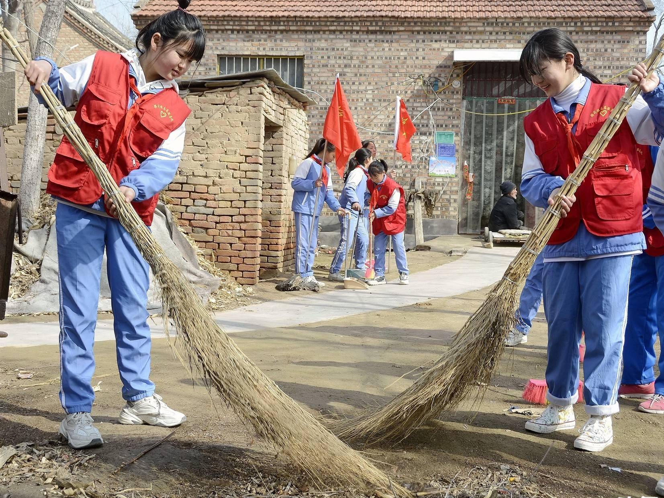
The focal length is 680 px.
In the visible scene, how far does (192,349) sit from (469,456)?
4.53ft

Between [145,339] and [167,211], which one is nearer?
[145,339]

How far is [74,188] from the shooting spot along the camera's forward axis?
3098 millimetres

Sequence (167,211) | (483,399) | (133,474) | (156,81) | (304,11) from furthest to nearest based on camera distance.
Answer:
1. (304,11)
2. (167,211)
3. (483,399)
4. (156,81)
5. (133,474)

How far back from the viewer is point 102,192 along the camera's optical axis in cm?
312

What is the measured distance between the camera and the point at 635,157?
10.5 feet

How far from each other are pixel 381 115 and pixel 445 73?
170cm

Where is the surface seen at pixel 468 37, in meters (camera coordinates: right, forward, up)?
(3.02, 15.01, 4.69)

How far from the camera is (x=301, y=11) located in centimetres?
1508

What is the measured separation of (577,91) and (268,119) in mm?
6845

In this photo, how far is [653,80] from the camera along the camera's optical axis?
3004mm

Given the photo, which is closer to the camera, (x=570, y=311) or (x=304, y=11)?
(x=570, y=311)

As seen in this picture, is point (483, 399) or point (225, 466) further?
point (483, 399)

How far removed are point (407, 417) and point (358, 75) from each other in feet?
42.3

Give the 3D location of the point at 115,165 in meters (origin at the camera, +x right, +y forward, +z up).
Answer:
(-1.02, 3.20, 0.39)

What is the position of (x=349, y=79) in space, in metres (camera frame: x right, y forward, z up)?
(0.39, 15.22, 3.81)

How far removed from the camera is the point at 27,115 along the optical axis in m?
9.25

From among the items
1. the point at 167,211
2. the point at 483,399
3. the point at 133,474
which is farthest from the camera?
the point at 167,211

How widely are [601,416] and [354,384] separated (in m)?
1.67

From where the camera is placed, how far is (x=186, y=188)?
9.43m

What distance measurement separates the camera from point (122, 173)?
3.22 m

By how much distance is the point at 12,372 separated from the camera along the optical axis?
14.7 ft

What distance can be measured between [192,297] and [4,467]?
1017mm
